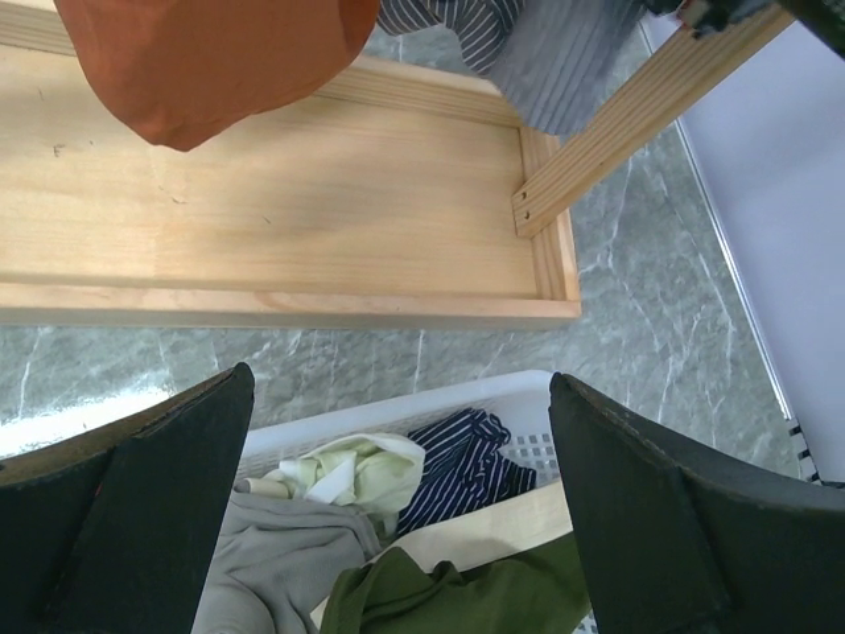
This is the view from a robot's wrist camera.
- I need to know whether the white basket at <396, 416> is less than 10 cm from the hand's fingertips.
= no
